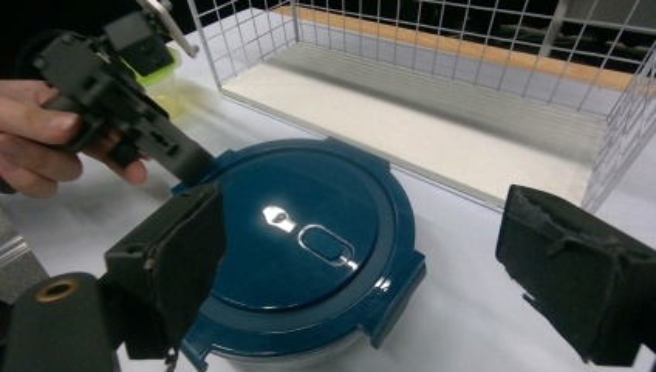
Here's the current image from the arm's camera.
Along the camera's viewing axis, point (451, 357) is 195 mm out.
Looking at point (553, 352) and point (355, 78), the camera sits closer to point (553, 352).
Out of point (495, 120) and point (624, 200), the one further from the camera is point (495, 120).
Point (604, 279) lies at roughly 61 mm from the camera.
